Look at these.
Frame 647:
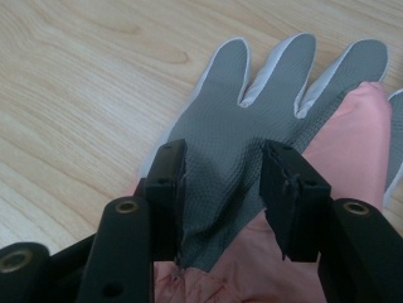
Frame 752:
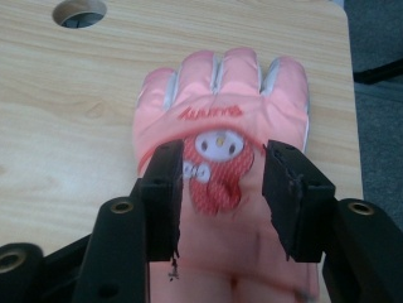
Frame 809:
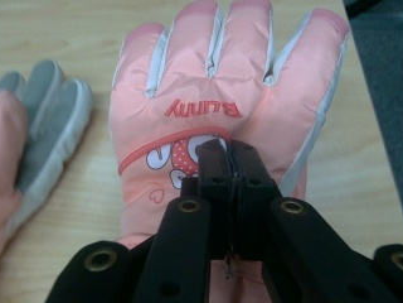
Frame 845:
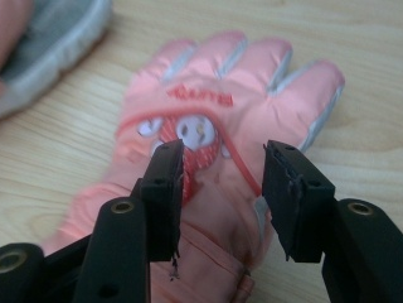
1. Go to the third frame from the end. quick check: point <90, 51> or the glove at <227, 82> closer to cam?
the glove at <227, 82>
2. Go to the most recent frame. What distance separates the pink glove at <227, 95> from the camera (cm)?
approx. 15.1 cm
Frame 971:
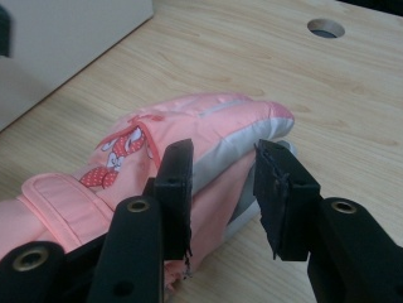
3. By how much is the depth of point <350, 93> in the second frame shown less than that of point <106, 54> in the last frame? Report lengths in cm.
11.4 cm
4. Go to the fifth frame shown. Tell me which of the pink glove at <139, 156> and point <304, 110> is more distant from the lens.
point <304, 110>
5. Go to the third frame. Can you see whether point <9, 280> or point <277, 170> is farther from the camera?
point <9, 280>
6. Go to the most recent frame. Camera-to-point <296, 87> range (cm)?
approx. 30.4 cm
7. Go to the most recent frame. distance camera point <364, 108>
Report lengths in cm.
approx. 28.7 cm
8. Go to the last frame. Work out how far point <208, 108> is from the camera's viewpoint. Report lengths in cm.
approx. 16.0 cm
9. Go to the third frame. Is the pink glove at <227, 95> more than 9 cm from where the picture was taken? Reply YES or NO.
YES
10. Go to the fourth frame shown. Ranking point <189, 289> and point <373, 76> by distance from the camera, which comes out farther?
point <373, 76>
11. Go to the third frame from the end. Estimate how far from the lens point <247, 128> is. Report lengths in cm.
approx. 13.1 cm
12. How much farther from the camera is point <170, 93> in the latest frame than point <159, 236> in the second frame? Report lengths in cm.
21.6 cm
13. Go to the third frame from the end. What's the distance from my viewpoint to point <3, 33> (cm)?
approx. 28.3 cm
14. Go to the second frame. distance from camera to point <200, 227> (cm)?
approx. 11.4 cm
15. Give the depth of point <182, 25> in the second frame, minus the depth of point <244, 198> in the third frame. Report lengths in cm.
17.1 cm
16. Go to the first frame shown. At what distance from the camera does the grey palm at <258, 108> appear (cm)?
approx. 12.9 cm
